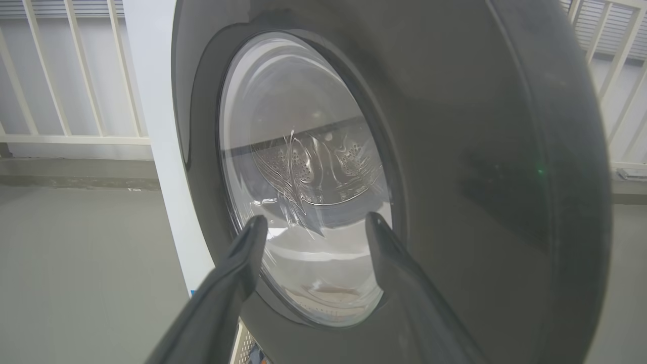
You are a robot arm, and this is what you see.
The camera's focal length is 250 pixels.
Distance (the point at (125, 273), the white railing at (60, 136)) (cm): 86.3
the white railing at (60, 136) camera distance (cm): 110.1
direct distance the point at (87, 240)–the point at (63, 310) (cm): 30.2
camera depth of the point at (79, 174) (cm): 112.9
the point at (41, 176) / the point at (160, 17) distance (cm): 132.3
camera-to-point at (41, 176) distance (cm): 109.4
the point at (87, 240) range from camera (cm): 83.3
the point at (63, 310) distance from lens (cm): 59.9
